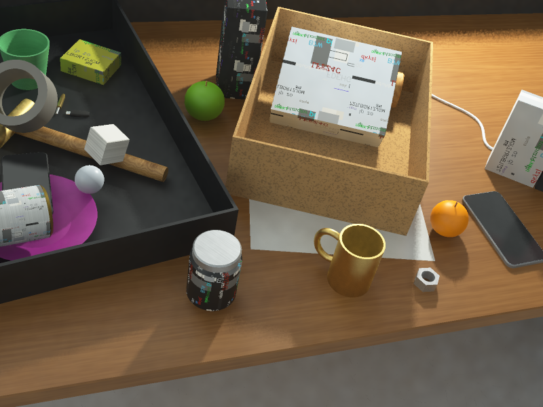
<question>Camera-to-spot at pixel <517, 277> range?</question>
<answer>Somewhere near 1118 mm.</answer>
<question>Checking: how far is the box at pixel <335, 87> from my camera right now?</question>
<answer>It's about 1248 mm away.</answer>
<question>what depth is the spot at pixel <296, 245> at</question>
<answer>About 1096 mm from the camera.</answer>
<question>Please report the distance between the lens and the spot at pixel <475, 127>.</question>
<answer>Depth: 1379 mm.</answer>
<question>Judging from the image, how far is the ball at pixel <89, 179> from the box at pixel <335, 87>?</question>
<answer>~460 mm</answer>
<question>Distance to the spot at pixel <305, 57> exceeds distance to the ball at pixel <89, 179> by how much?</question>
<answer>It's 209 mm farther away.</answer>
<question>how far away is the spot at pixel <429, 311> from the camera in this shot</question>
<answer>1044 mm.</answer>
